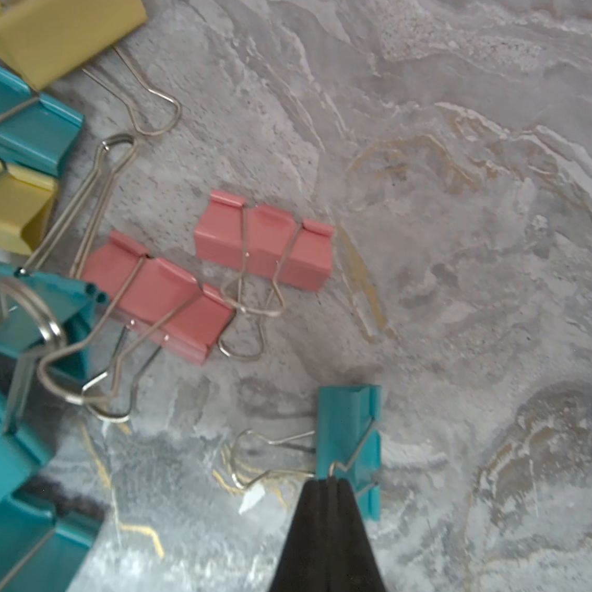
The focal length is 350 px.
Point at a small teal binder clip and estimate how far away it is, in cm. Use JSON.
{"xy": [350, 439], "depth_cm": 13.8}
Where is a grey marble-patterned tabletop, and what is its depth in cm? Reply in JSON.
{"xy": [527, 233], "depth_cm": 17.8}
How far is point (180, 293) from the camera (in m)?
0.13
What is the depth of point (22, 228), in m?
0.12
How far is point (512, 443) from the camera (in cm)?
17.2
